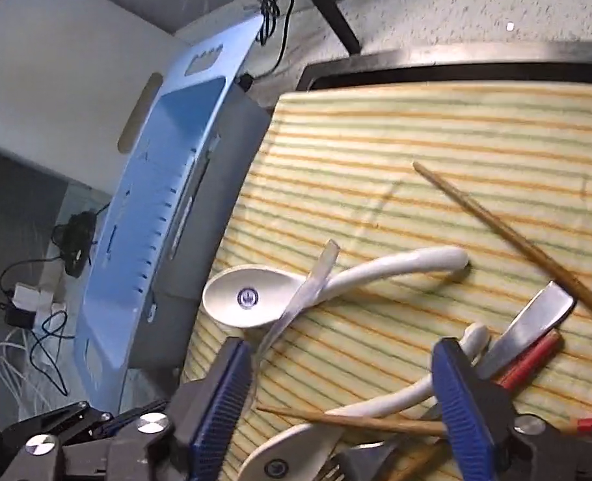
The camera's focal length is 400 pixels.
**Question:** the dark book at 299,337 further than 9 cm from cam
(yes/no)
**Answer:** No dark book in this image

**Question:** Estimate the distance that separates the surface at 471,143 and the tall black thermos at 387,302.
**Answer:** Not visible

**Question:** is the dark metal fork at 356,467 further away than 30 cm from cam
(yes/no)
**Answer:** No

**Question:** What depth would a depth sensor at the camera report for the surface at 467,232?
**Answer:** Approx. 18.9 cm

